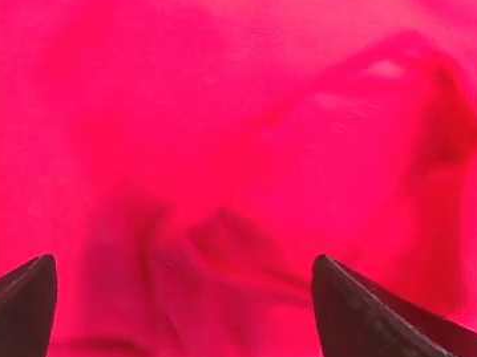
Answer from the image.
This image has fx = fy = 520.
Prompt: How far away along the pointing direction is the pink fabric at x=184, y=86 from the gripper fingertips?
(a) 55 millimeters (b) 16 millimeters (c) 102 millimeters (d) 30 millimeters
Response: a

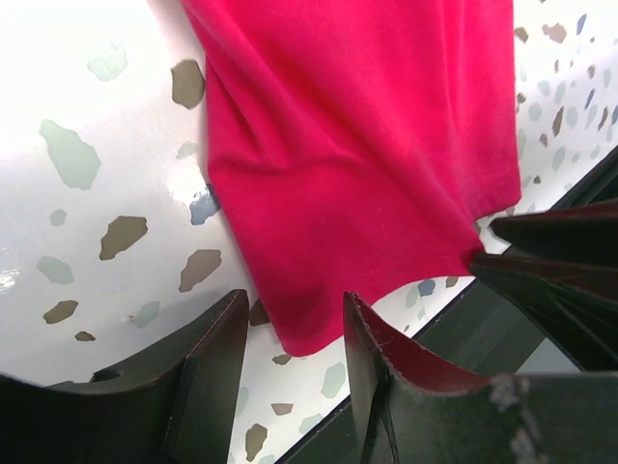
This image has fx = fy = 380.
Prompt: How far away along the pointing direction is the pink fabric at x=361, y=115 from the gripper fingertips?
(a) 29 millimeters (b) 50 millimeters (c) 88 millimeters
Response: b

